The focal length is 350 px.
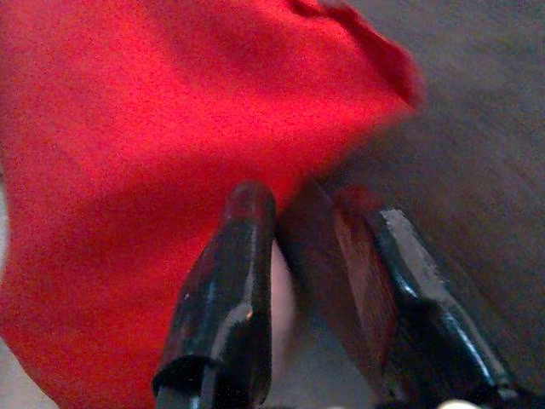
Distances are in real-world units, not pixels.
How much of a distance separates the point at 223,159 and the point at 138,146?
3.8cm

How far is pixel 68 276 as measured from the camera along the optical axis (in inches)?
6.32

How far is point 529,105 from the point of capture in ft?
0.50

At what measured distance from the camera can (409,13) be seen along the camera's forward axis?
190 millimetres

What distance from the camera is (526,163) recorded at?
0.469 feet

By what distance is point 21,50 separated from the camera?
183 millimetres

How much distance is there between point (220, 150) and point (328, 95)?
0.06m

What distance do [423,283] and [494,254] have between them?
0.350ft

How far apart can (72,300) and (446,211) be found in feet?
0.59

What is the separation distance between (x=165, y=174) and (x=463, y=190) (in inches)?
5.22

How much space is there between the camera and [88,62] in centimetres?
17.3

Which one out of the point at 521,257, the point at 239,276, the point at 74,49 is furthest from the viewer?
the point at 74,49

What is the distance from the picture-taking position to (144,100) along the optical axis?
165 millimetres

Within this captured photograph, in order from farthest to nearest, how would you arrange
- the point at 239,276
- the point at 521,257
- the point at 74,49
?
the point at 74,49 > the point at 521,257 > the point at 239,276

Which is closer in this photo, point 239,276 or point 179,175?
point 239,276

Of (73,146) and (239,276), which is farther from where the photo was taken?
(73,146)

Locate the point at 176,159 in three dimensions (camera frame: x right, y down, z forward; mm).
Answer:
(-41, -17, 150)

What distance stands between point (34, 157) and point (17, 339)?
0.09 m

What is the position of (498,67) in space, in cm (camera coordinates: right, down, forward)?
(11.1, -6.4, 16.8)

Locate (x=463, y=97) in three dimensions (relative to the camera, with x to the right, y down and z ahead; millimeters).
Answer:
(92, -49, 165)

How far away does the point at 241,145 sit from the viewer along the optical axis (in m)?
0.16

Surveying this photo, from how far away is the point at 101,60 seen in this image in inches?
6.73

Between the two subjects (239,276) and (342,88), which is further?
(342,88)
